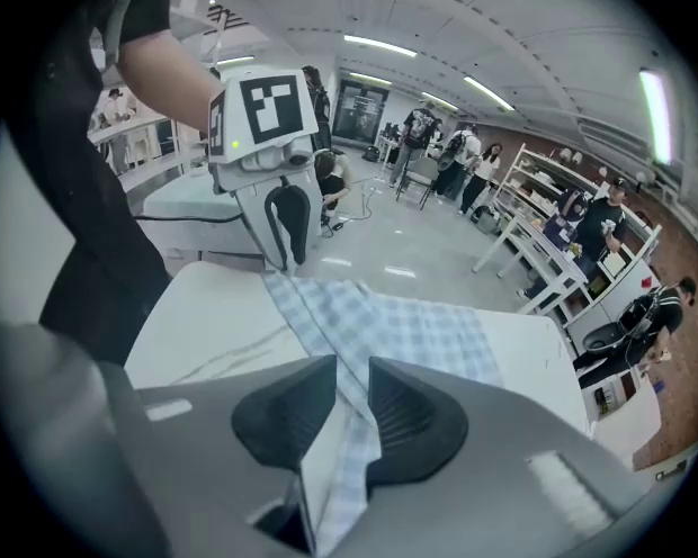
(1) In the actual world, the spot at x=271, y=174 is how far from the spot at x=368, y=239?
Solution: 1.52 meters
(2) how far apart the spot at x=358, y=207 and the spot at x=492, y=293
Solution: 1.86 meters
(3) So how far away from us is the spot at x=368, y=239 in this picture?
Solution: 1.62 meters
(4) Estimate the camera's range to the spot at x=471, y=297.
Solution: 1.35 meters
